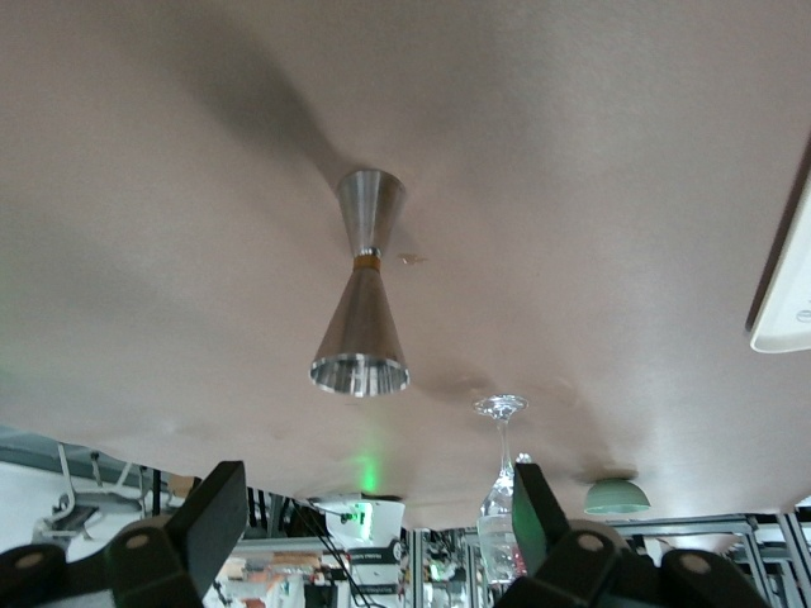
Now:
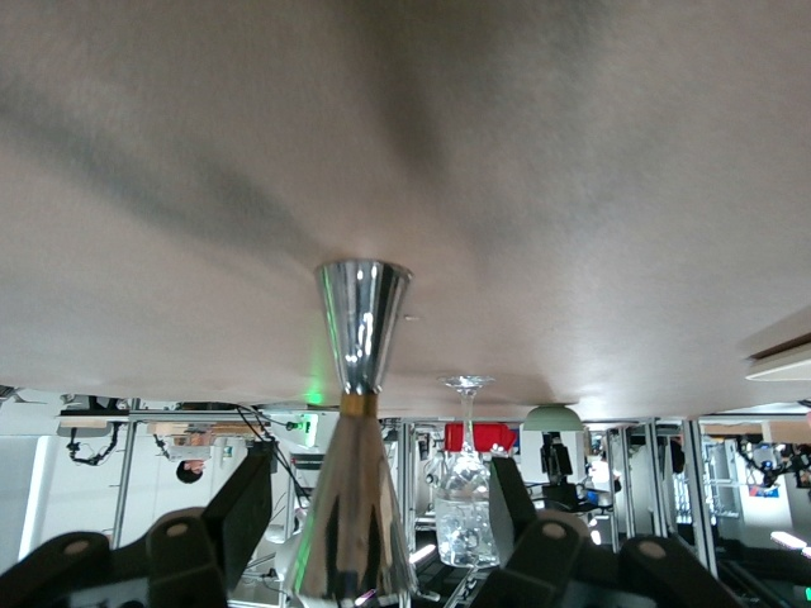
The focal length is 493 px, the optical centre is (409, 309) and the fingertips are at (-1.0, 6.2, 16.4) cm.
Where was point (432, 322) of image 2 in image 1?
[438, 270]
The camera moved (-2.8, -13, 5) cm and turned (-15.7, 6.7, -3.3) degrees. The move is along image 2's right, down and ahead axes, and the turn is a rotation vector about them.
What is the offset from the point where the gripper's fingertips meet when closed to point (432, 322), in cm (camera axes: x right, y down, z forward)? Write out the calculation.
In image 1: (438, 270)
Lens distortion: small
Without the rotation = (438, 270) rotated by (15.7, -6.7, 3.3) degrees = (386, 128)
Parallax in y = 128 − 322 = -194 px
Pixels from centre = 128 − 309 = -181 px
Depth = (focal length × move down − pixels from centre × move ahead) ÷ parallax = (493 × (-13) − (-181) × 5) ÷ (-194) = (-6409 − (-905)) ÷ (-194) = -5504 ÷ (-194) = 28.4 cm
Right of the camera = (x − centre x) × depth ÷ focal length = (432 − 409) × 28.4 ÷ 493 = 1.3 cm
Down from the camera = (y − centre y) × depth ÷ focal length = (322 − 309) × 28.4 ÷ 493 = 0.7 cm
Offset = (right, down, depth) − fingertips = (1.3, 0.7, 28.4) − (-1.0, 6.2, 16.4) = (2.3, -5.5, 12.0) cm
Would closing now pinch that exact spot? no
